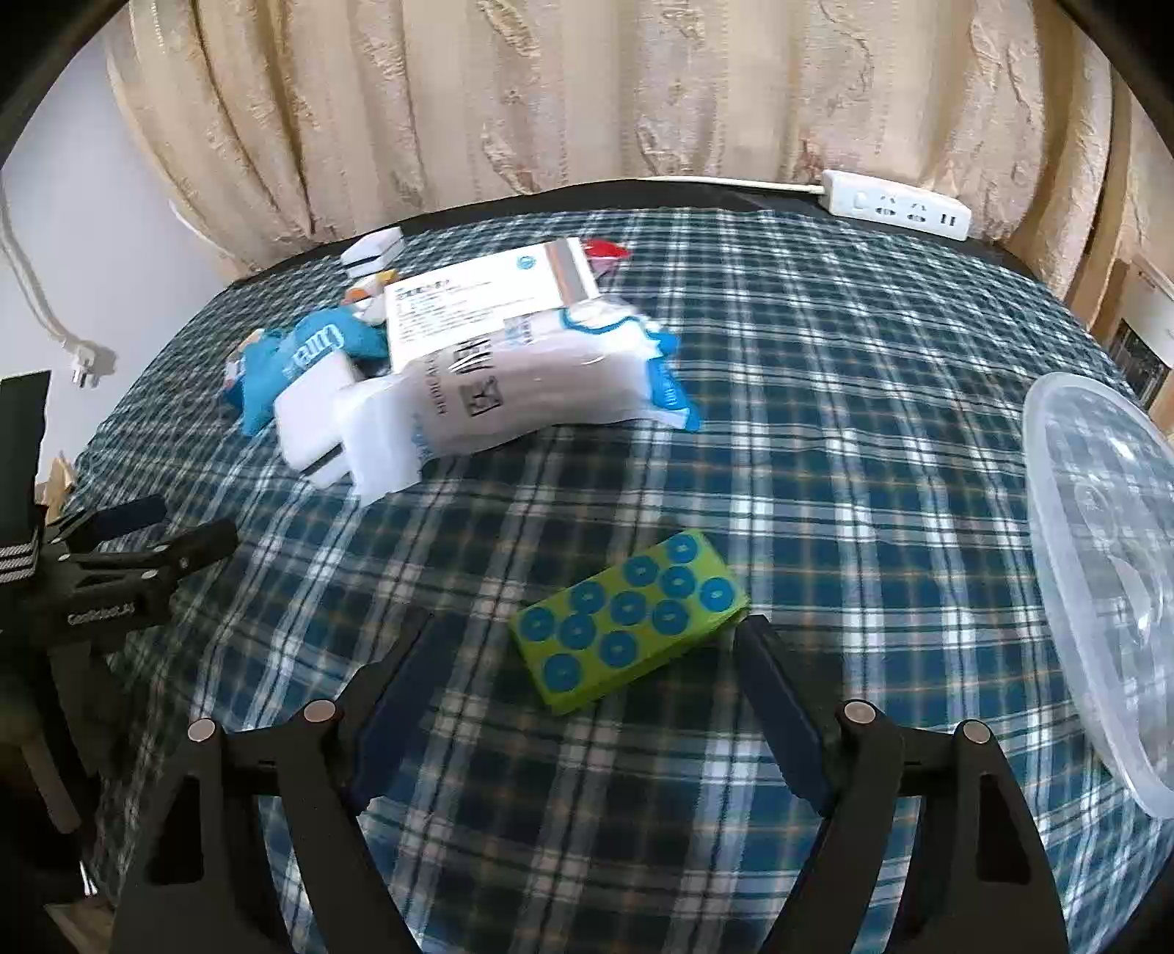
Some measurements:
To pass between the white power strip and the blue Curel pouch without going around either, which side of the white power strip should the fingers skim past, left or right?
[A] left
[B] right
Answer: A
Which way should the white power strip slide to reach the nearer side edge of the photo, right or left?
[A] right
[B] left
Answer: A
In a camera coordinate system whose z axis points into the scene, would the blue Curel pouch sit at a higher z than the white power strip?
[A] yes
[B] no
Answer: B
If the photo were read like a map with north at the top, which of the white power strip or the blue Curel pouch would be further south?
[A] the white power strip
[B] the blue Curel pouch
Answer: B
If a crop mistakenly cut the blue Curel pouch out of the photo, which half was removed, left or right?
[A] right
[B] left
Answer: B
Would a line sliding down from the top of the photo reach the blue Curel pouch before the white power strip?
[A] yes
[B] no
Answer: B
